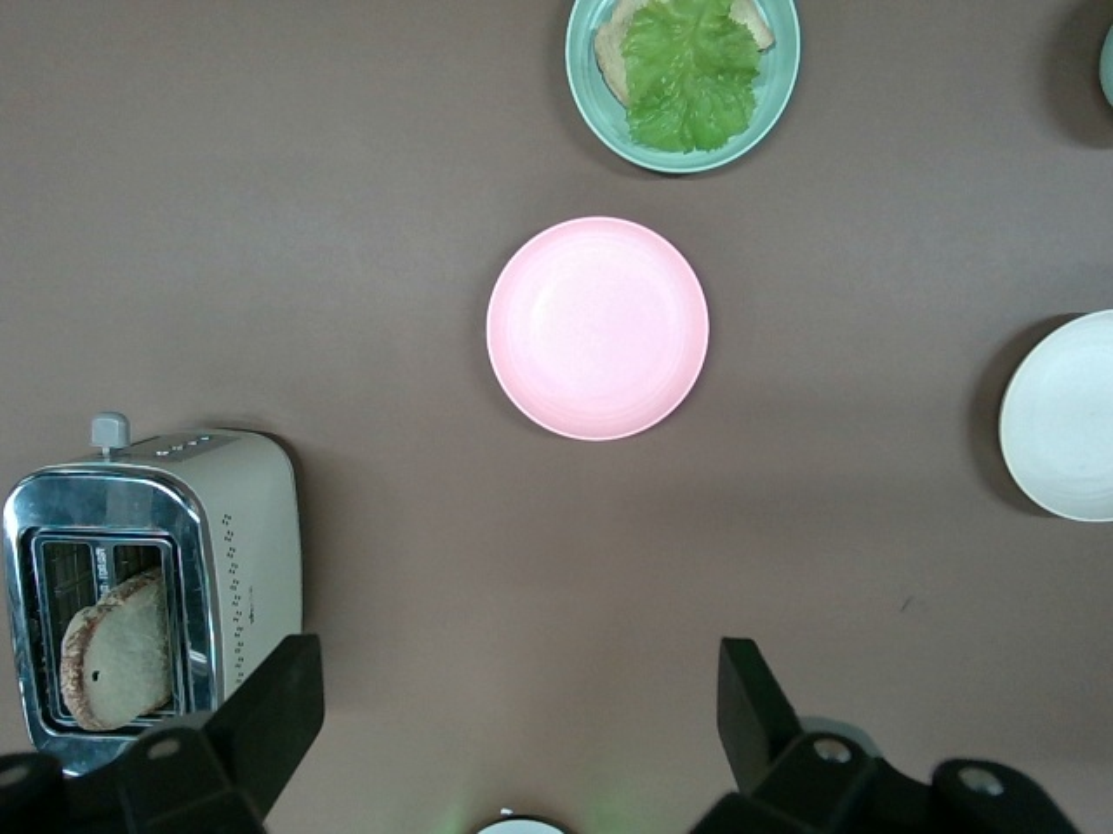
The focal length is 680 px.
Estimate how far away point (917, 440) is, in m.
0.627
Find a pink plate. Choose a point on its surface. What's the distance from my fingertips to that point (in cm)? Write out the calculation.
Where the fingertips would meet: pixel (519, 679), depth ≈ 16.4 cm
Pink plate: pixel (597, 313), depth ≈ 61.2 cm
Forward = object depth - fingertip depth = 61.2 - 16.4 = 44.8 cm
Right of the fingertips ≈ 4.2 cm
Down from the fingertips ≈ -16.3 cm
Total distance = √(forward² + right² + down²) = √(44.8² + 4.2² + (-16.3)²) = 47.9 cm
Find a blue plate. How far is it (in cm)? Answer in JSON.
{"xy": [604, 113], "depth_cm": 57.0}
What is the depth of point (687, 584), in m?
0.655
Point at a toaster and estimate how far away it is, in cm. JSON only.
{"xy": [199, 504], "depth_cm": 48.5}
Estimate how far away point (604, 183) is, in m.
0.593
